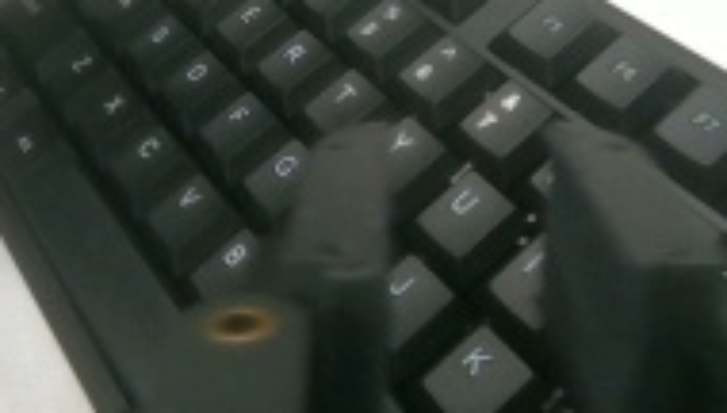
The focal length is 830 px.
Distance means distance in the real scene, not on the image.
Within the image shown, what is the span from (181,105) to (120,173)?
20mm

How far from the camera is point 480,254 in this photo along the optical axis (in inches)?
5.72

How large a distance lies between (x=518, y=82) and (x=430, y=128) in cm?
2.0

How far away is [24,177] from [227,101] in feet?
0.164

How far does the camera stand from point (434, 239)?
0.487 ft

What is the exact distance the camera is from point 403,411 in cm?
13.7

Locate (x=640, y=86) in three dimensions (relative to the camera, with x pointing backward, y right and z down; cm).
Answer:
(-15.0, 5.1, -2.2)

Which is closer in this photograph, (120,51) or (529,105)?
(529,105)

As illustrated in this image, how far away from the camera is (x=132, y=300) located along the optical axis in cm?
16.4

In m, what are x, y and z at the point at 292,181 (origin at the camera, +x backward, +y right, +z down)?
(-0.164, -0.014, -0.005)

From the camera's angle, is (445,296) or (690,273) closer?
(690,273)

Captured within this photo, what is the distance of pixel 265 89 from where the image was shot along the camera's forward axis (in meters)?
0.183

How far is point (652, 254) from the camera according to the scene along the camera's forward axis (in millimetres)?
74

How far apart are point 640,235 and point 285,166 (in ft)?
0.325

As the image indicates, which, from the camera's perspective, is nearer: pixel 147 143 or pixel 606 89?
pixel 606 89

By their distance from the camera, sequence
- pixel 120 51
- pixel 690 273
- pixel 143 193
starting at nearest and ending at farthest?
pixel 690 273 < pixel 143 193 < pixel 120 51

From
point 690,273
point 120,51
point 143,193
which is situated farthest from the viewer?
point 120,51

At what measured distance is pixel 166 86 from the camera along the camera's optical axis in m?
0.189

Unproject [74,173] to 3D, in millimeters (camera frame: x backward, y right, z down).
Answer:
(-186, -64, -8)

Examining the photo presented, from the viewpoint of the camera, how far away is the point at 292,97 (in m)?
0.178

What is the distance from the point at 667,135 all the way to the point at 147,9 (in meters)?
0.129

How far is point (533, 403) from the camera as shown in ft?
0.425

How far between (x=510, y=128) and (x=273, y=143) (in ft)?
0.162
